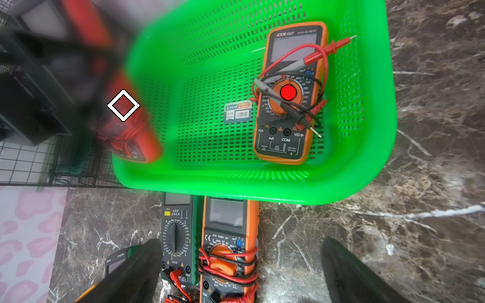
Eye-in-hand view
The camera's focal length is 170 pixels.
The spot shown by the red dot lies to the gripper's right.
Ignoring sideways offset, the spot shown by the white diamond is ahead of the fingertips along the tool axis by 12 cm.
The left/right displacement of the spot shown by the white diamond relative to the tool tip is 13 cm left.
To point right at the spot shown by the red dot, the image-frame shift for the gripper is up.
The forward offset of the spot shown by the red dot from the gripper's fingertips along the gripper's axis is 17 cm.
